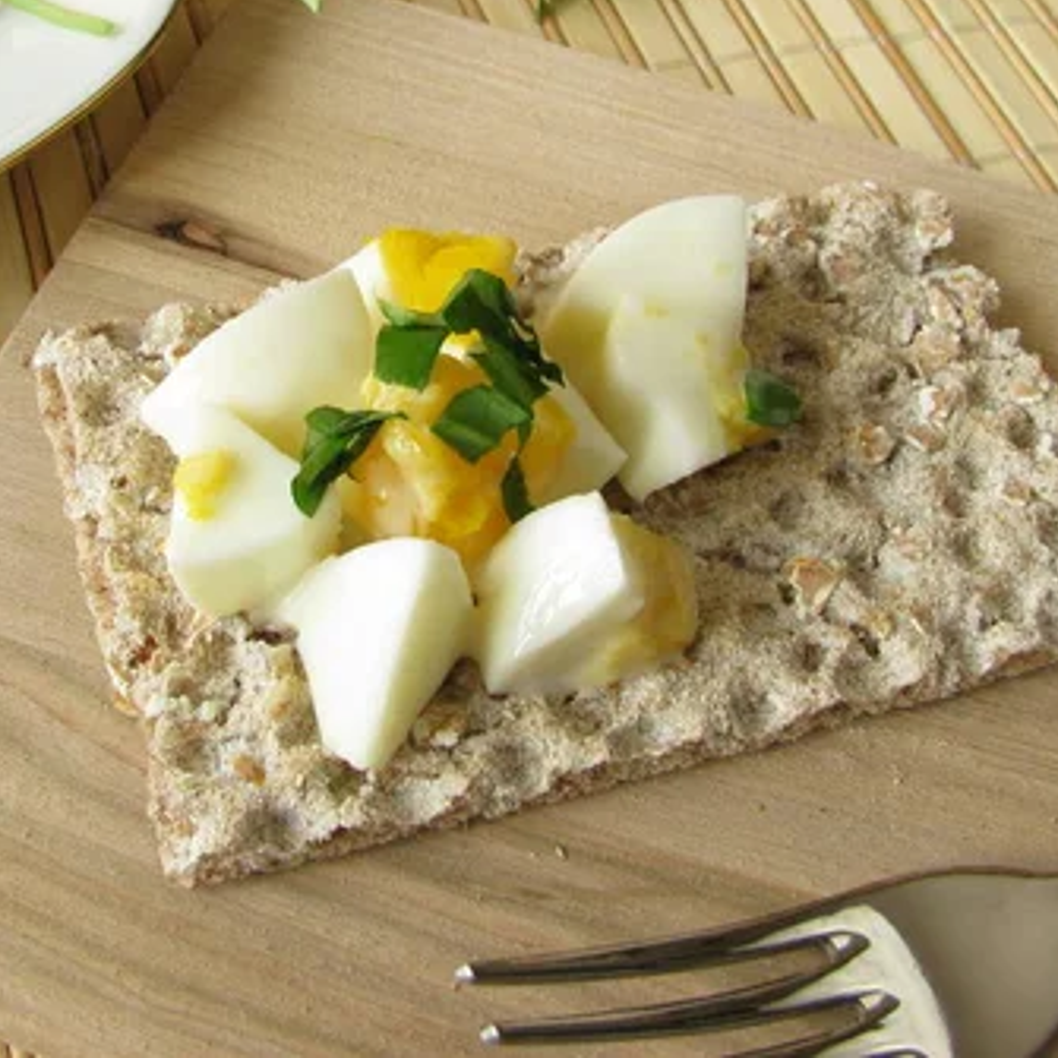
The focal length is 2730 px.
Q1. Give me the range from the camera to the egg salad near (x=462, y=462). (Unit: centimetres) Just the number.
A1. 29.3

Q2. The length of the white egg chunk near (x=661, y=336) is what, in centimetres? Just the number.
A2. 3.4

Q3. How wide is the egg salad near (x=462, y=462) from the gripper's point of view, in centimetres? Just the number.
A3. 6.6

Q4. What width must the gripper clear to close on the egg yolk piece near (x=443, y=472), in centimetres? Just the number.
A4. 2.5

